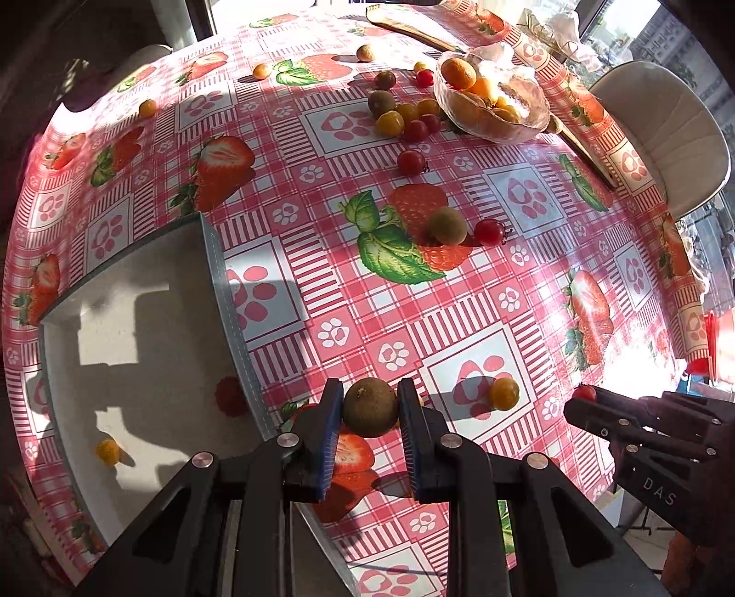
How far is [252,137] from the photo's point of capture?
0.682 ft

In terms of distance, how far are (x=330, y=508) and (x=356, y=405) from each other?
10.9 cm

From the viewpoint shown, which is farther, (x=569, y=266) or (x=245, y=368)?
(x=569, y=266)

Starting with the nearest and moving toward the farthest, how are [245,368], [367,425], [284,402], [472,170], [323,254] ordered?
[367,425], [245,368], [284,402], [323,254], [472,170]

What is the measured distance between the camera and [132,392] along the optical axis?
0.154 meters

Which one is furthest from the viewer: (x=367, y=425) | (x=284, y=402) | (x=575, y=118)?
(x=575, y=118)

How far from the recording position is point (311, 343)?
18.0 centimetres

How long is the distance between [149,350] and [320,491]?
178mm

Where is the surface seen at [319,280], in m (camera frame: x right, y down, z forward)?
(-0.034, -0.022, 0.188)

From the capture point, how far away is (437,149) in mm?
221

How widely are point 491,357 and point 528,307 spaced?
2.06 inches

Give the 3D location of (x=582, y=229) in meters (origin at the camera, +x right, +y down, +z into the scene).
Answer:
(0.217, -0.086, 0.222)

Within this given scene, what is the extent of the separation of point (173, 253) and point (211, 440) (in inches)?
5.38

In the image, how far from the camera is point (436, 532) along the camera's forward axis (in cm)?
16.1

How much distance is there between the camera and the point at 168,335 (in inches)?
6.55

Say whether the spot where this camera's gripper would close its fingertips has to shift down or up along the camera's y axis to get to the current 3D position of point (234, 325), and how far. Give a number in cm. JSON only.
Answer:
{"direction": "up", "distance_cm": 2.7}

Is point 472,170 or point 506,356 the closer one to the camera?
point 506,356

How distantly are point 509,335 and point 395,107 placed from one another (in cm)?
22.3

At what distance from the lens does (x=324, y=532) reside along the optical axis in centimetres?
15.3

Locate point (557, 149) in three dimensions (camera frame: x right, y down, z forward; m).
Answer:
(0.226, -0.197, 0.245)

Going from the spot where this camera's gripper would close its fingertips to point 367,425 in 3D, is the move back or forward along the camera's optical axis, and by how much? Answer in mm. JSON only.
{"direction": "back", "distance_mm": 21}

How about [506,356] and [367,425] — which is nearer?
[367,425]

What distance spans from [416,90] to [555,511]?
351 mm

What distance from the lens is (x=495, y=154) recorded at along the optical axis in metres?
0.229

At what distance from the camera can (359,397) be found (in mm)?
112

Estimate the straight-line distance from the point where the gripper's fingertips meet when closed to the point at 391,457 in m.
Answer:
0.074

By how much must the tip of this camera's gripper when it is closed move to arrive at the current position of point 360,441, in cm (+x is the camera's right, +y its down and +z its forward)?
(-0.6, 4.8, 4.1)
